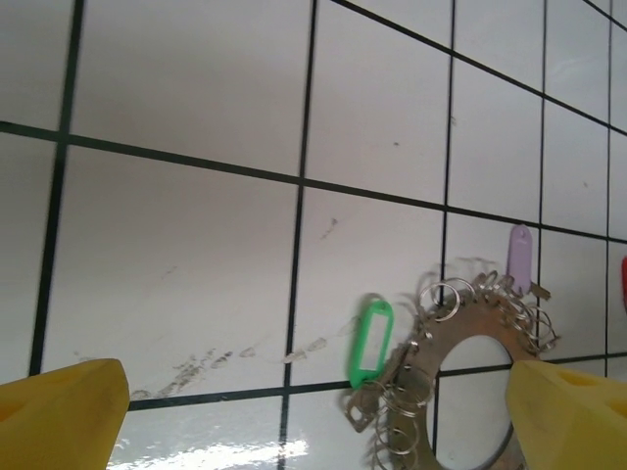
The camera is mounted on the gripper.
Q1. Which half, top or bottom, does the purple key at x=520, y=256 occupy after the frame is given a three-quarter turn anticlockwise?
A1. bottom

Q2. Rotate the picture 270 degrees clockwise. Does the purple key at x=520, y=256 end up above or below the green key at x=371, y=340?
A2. above

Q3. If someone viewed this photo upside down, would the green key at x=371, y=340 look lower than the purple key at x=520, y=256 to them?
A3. no

